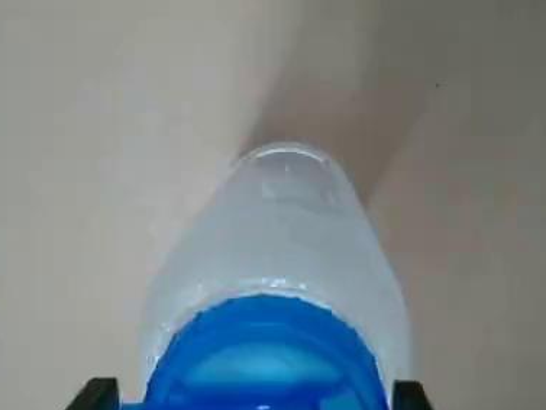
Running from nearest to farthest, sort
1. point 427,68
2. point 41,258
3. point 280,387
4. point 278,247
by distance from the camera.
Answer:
point 280,387 → point 278,247 → point 427,68 → point 41,258

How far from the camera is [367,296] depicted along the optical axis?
0.547 ft

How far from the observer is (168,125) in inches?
14.24

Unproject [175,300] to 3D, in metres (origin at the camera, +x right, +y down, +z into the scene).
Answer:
(-0.028, 0.028, 0.164)

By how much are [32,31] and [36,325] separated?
0.197 metres

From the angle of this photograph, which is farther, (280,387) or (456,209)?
(456,209)

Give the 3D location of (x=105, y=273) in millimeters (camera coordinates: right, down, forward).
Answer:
(-114, 47, 385)

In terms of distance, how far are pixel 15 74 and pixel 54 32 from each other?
1.46 inches

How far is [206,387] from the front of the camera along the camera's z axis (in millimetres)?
130

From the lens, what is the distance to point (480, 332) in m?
0.385

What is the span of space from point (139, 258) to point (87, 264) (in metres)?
0.036

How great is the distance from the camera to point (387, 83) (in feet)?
1.151

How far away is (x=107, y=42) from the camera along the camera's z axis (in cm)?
35.2

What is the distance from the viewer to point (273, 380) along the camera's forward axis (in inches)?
5.10

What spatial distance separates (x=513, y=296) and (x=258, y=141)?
20.3cm

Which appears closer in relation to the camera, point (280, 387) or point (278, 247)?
point (280, 387)

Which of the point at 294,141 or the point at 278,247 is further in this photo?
the point at 294,141

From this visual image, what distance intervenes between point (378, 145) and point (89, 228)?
199 mm

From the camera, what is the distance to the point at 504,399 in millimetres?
395

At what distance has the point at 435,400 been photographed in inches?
15.62

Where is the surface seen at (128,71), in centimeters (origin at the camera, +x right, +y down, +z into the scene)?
(-9.1, -8.3, 35.5)

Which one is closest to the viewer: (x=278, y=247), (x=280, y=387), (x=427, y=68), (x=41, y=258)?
(x=280, y=387)

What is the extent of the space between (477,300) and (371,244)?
19.2 centimetres
